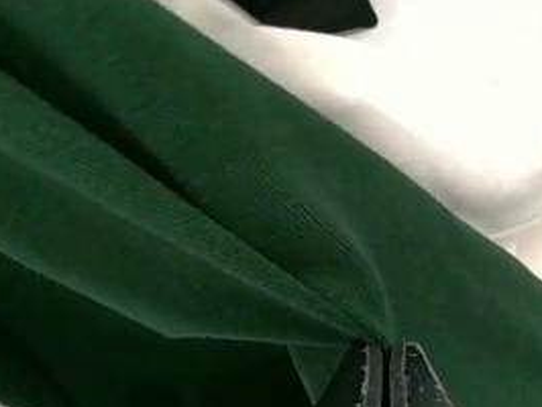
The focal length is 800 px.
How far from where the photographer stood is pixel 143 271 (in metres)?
0.15

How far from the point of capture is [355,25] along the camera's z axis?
52.1cm

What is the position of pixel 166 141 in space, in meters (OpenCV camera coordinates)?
(-0.018, -0.011, 0.145)

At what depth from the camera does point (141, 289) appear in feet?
0.51

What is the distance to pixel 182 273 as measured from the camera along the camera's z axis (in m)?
0.15

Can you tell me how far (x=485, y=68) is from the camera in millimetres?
459

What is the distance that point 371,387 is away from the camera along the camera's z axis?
0.374ft

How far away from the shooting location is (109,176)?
0.466 feet

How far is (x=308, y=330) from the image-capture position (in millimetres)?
145

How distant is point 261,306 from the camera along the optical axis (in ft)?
0.48

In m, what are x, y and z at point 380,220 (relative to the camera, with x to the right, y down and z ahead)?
(0.023, 0.004, 0.163)
